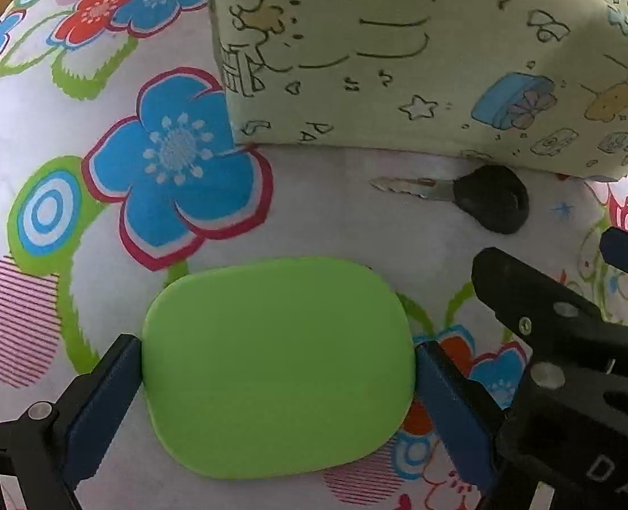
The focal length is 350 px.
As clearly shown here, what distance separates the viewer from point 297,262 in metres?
0.112

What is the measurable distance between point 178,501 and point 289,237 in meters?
0.109

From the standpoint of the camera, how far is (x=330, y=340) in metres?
0.106

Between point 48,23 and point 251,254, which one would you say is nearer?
point 251,254

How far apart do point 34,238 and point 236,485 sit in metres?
0.130

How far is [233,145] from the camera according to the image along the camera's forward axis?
13.2cm

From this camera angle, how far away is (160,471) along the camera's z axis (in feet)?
0.325

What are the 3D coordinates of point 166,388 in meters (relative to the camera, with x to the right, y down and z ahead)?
(-0.046, 0.043, 0.098)

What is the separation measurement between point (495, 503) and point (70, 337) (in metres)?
0.143

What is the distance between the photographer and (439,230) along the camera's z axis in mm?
132

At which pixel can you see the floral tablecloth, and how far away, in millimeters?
[46, 113], 129 millimeters

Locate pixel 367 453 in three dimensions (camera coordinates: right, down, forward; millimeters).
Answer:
(19, 65, 101)

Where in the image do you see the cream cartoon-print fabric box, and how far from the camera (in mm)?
(386, 35), 74 mm

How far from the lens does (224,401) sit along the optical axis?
0.322 feet

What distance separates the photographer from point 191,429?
9.5 centimetres

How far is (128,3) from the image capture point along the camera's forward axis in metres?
0.154

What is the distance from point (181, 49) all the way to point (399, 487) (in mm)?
218

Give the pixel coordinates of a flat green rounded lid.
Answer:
[278, 368]

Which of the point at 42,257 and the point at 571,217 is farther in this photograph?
the point at 571,217
